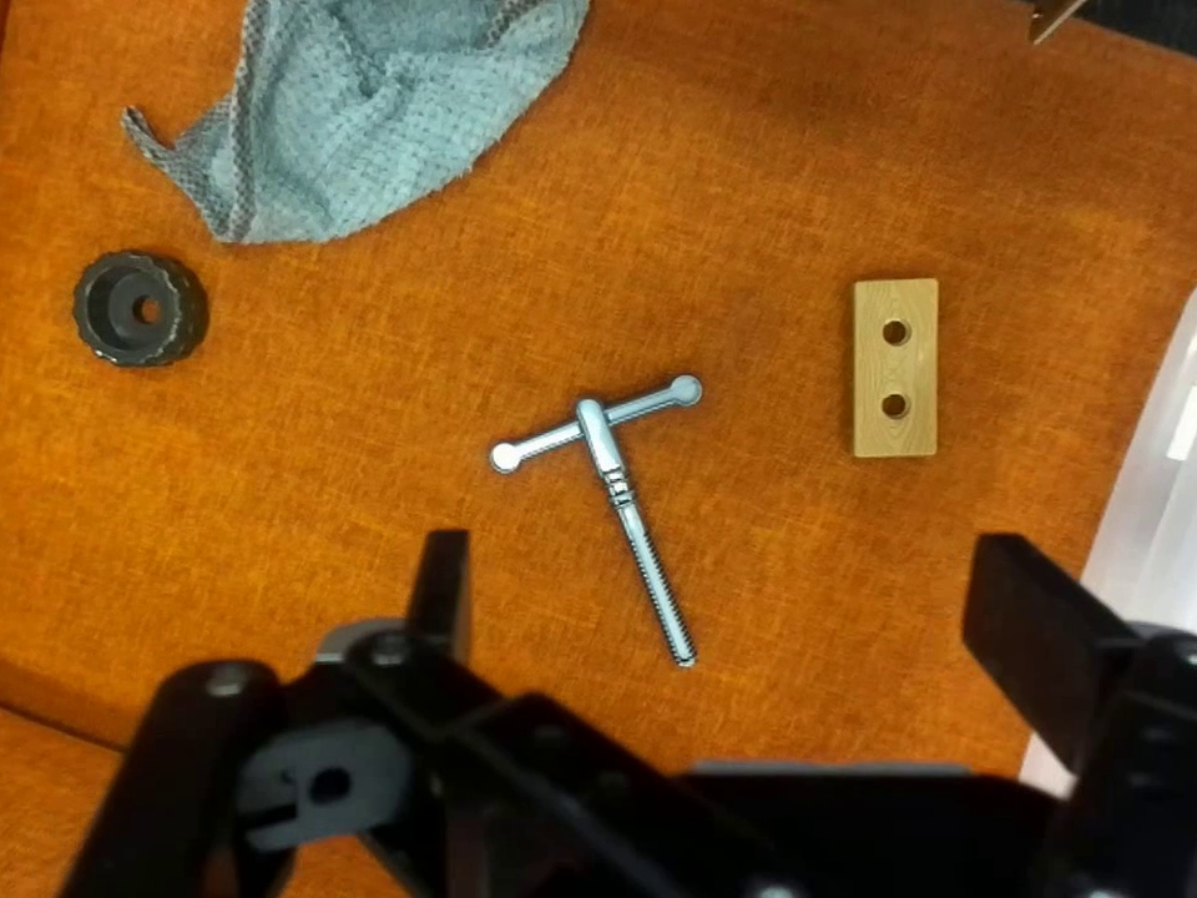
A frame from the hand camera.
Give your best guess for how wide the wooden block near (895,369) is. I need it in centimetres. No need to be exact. 4 centimetres or so.
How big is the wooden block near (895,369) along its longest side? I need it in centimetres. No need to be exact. Around 9 centimetres long.
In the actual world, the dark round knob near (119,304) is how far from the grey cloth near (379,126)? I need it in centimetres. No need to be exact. Somewhere around 18 centimetres.
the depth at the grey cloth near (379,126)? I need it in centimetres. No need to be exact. I'd estimate 46 centimetres.
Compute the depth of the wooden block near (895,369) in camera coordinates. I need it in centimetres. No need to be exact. Somewhere near 45 centimetres.
